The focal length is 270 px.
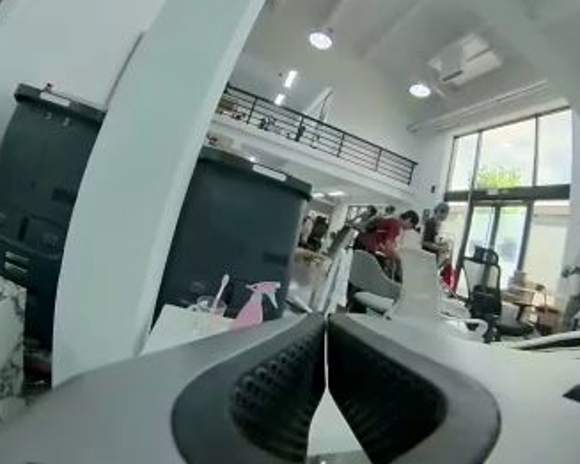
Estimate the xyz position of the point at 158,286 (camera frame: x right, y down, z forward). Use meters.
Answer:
(-0.411, 0.176, 0.819)

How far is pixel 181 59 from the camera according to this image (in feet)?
1.81

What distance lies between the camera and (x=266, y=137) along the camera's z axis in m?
5.87

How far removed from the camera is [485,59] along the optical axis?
3.95 m

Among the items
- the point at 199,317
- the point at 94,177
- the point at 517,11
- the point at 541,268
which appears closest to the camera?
the point at 94,177

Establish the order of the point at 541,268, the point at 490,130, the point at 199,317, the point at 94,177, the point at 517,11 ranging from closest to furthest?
1. the point at 94,177
2. the point at 199,317
3. the point at 517,11
4. the point at 541,268
5. the point at 490,130

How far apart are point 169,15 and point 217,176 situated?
0.52 metres

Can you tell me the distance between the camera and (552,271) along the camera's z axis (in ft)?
11.63

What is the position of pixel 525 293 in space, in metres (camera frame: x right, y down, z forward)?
(3.607, 1.097, 3.284)

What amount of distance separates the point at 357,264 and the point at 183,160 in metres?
1.69

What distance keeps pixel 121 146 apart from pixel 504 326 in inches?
107.39

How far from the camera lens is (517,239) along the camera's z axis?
434.8 centimetres

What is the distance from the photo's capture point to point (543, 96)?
3.45m

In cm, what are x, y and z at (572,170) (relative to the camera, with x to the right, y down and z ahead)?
(492.0, -89.1, 314.6)

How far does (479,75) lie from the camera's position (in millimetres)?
4505

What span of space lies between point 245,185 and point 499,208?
6097 mm

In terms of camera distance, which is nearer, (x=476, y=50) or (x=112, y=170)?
(x=112, y=170)

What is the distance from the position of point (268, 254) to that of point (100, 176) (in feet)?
2.08

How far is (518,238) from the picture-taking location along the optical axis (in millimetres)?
4315

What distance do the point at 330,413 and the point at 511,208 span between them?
6131 millimetres

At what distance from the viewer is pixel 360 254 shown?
200.2 cm

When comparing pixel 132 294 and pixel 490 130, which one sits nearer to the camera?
pixel 132 294

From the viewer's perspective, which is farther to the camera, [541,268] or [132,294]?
[541,268]
